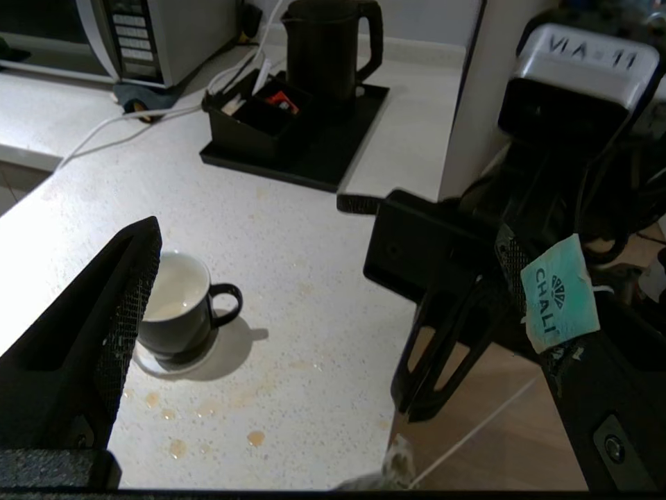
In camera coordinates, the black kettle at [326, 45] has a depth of 73.6 cm.
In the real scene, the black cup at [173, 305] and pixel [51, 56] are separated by 75.6 cm, point to point.
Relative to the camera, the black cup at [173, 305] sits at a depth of 43.1 cm.
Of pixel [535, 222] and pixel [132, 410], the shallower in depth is pixel [535, 222].
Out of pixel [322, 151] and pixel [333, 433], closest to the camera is pixel [333, 433].
